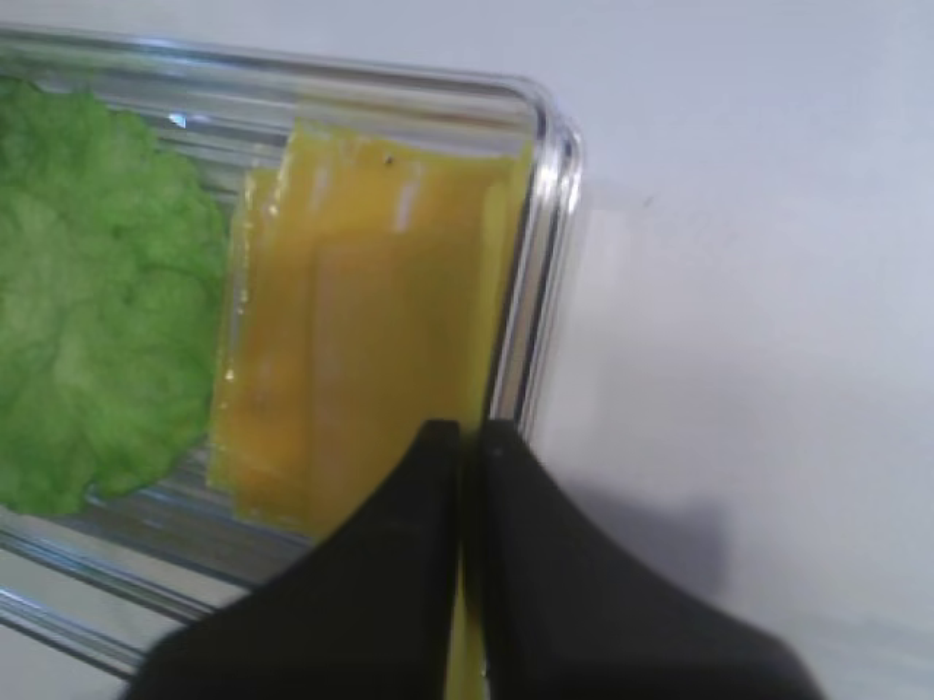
The lateral and vertical move bringing the gripper in line with the lettuce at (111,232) is 98 millimeters left and 20 millimeters up.
The approach-axis offset between the TCP and the lettuce is 89 millimeters.
